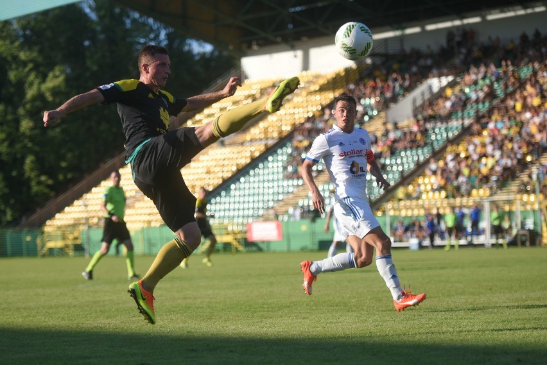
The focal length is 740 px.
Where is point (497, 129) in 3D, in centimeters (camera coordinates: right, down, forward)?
(949, -223, 3138)

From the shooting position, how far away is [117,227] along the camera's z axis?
50.8ft

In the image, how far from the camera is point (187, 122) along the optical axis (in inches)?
1754

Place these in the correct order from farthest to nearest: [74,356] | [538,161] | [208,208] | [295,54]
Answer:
[295,54] → [208,208] → [538,161] → [74,356]

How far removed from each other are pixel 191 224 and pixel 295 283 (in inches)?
244

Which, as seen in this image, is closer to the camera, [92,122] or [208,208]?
[208,208]

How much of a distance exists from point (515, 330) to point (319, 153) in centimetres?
329

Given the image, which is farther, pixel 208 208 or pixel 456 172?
pixel 208 208

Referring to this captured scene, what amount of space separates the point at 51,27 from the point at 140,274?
37.8 meters

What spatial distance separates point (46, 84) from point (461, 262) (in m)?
34.8

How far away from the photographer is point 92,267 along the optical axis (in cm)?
1530

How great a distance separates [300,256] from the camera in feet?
86.0

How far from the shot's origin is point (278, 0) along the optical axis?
131ft

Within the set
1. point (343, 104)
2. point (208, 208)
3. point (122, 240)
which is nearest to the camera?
point (343, 104)

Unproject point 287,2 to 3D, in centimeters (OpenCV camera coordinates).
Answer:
(77, -963, 3950)

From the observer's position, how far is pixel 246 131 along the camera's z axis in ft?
139

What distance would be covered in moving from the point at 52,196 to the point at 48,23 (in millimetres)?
13250

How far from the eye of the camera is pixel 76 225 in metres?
39.6

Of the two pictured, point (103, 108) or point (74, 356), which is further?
point (103, 108)

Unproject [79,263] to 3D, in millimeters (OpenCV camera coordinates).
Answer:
(-6887, 2901, 26328)

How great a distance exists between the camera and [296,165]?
36719 mm

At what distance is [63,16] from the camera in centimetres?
5291

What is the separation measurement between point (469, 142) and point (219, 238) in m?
12.0
